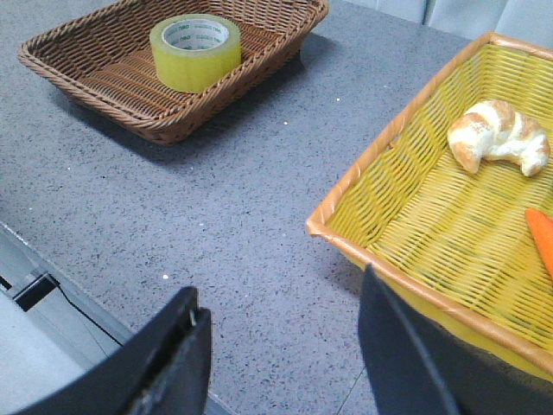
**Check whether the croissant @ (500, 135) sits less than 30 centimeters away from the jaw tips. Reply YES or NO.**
NO

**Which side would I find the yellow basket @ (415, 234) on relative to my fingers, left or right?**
right

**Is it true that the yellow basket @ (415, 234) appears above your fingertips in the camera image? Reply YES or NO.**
YES

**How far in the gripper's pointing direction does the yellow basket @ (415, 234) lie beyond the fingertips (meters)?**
0.253 meters

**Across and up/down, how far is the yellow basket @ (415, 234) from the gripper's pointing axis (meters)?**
right by 0.123 meters, then down by 0.096 meters

